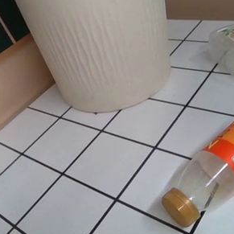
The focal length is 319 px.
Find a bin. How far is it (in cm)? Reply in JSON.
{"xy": [97, 30], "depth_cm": 45.8}
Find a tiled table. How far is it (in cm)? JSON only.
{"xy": [66, 150], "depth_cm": 51.4}
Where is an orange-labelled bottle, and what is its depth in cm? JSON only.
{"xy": [231, 161], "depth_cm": 33.6}
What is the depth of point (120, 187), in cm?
42.1
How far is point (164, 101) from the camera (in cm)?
53.7
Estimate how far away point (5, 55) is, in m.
0.646
